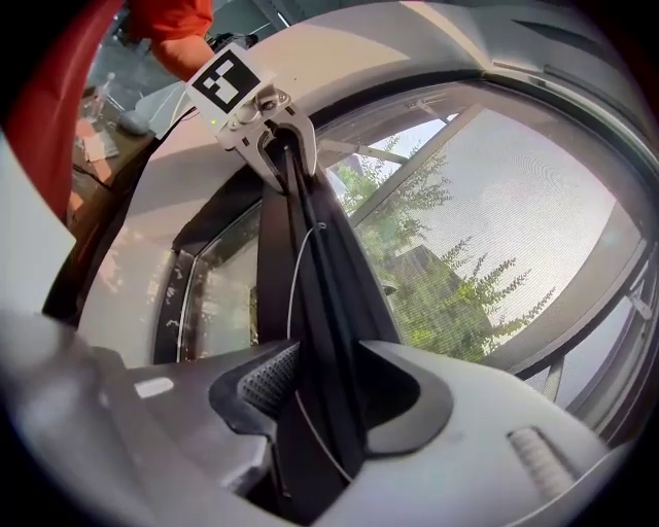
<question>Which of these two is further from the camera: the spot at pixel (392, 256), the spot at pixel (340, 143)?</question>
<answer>The spot at pixel (392, 256)</answer>
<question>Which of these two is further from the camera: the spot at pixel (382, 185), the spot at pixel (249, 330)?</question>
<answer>The spot at pixel (249, 330)</answer>
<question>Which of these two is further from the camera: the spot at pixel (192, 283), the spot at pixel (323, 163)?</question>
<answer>The spot at pixel (192, 283)</answer>
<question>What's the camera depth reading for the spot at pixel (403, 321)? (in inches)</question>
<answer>~16.8 inches</answer>
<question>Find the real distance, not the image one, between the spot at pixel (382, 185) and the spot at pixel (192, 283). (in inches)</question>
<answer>~35.2 inches</answer>
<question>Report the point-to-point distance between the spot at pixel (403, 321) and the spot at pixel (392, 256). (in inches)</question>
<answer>~8.2 inches</answer>
